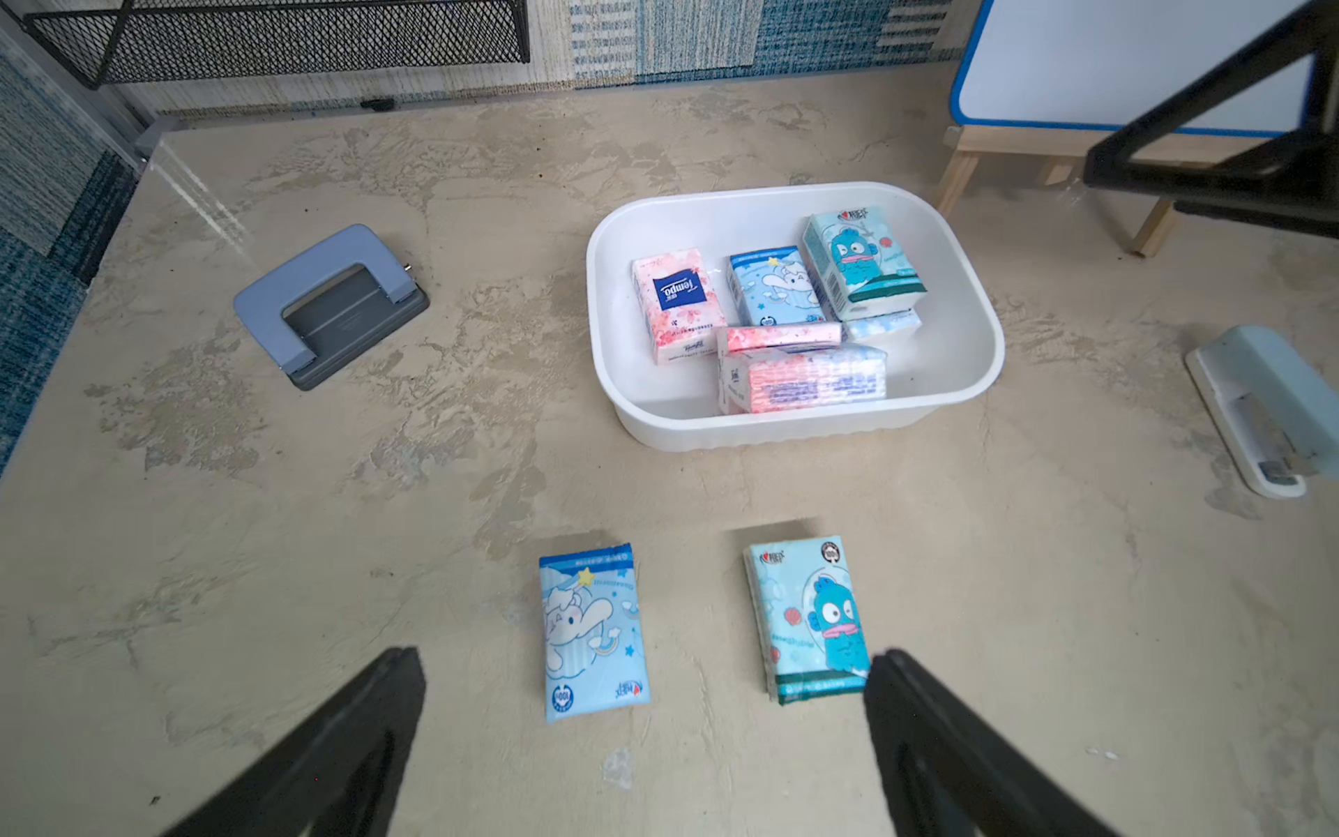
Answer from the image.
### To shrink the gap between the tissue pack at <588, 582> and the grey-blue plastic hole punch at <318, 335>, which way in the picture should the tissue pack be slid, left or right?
Left

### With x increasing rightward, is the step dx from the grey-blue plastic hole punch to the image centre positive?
Yes

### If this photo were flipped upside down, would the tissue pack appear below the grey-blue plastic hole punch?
No

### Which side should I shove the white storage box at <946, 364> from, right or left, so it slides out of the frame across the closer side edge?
Left

